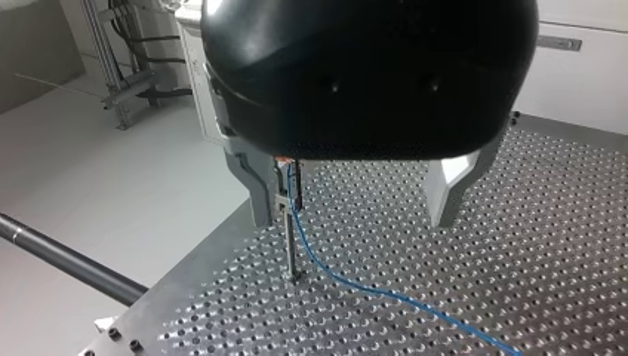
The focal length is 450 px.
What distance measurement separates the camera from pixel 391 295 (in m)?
0.50

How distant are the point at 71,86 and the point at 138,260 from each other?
4.978 feet

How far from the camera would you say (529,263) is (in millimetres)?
532

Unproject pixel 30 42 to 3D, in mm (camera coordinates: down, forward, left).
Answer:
(-759, 2354, 1501)

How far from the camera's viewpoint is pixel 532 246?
1.813ft

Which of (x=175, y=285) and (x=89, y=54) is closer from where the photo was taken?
(x=175, y=285)

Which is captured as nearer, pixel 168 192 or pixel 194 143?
pixel 168 192

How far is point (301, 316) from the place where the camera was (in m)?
0.48

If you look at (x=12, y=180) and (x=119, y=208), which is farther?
(x=12, y=180)

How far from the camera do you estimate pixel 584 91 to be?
114.1cm

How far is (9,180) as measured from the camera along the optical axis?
6.210 ft

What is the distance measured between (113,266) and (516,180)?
131.1cm

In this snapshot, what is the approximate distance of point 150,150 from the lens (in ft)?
6.67

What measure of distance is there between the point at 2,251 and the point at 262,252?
150.2 centimetres

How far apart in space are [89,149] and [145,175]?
1.285 ft

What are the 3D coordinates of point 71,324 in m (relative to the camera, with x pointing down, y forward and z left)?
(0.410, 1.362, 0.741)

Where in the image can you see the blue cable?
(415, 304)

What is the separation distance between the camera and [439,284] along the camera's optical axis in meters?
0.51
